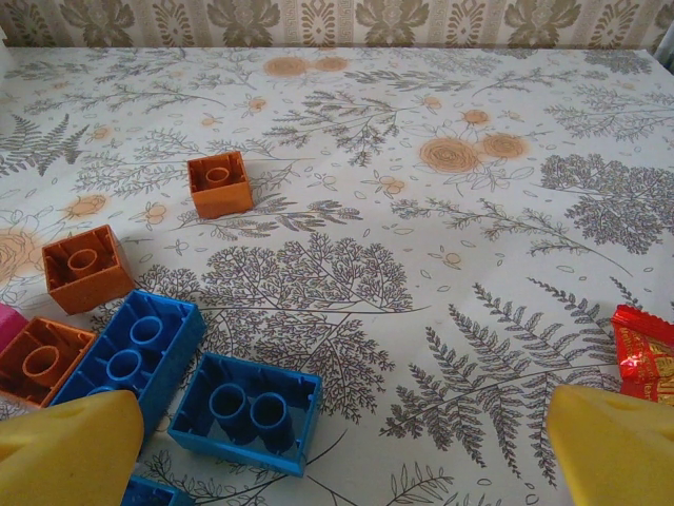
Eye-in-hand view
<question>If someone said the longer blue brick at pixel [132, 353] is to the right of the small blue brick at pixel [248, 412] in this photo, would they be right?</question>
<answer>No.</answer>
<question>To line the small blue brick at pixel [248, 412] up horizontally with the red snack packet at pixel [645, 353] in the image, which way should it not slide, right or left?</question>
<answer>Left.</answer>
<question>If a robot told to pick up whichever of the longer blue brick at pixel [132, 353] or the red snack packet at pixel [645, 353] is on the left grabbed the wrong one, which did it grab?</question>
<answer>The red snack packet.</answer>
